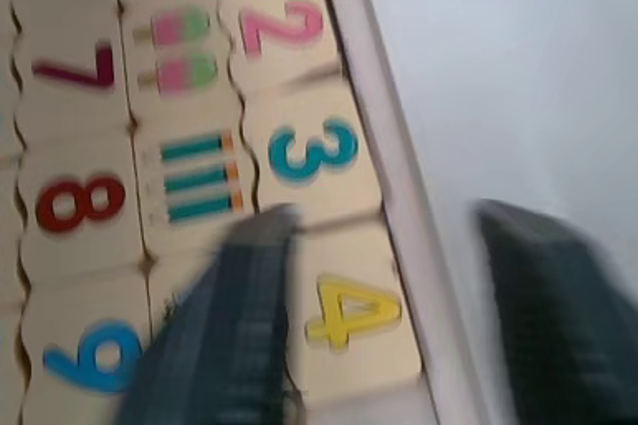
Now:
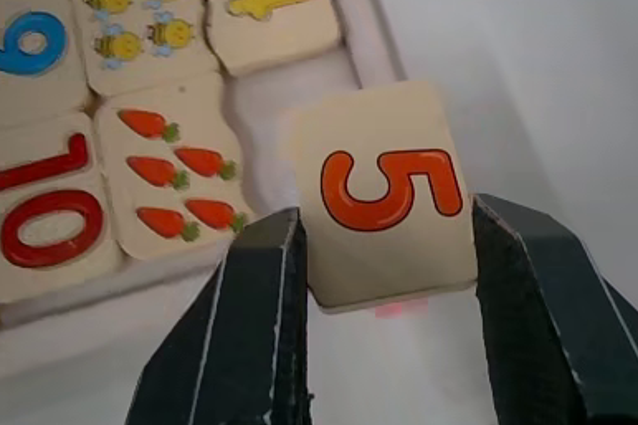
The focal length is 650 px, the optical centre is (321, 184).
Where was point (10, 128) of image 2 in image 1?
out of view
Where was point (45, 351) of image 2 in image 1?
out of view
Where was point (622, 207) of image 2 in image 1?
out of view
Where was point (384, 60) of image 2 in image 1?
[469, 396]
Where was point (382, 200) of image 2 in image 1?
out of view
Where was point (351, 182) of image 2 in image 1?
out of view
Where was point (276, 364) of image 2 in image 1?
on the gripper
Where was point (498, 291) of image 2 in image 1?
on the gripper
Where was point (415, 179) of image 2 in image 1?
out of view
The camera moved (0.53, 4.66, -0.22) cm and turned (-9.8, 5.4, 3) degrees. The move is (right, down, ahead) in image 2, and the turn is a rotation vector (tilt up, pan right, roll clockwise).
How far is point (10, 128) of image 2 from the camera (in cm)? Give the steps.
Same point in image 1: out of view, so can't triangulate
Depth ≈ 13.5 cm
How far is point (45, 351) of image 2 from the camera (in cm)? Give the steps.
Same point in image 1: out of view, so can't triangulate
Depth ≈ 12.8 cm
